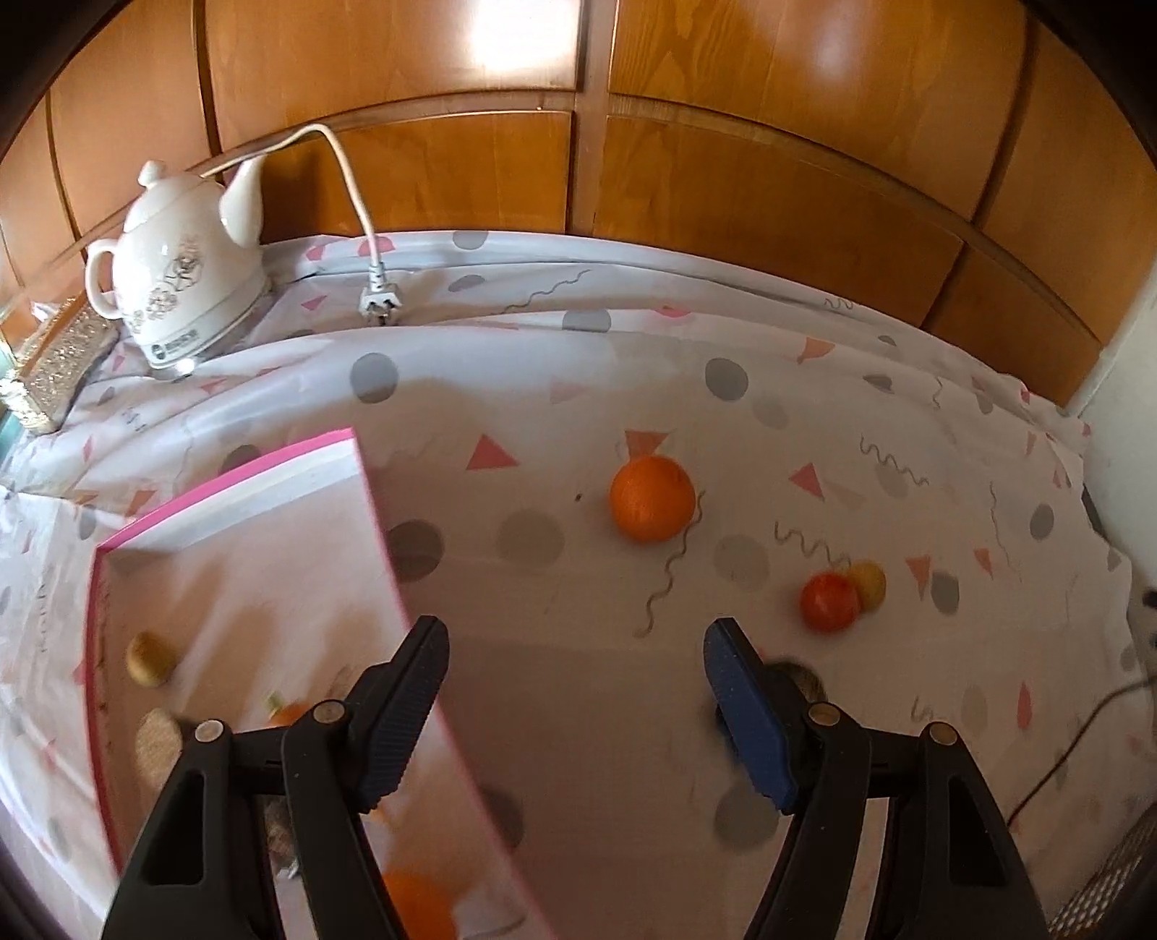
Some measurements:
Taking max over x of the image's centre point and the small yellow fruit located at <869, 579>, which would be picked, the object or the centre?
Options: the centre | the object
the object
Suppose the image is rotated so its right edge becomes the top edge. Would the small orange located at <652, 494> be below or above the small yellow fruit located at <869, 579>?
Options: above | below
below
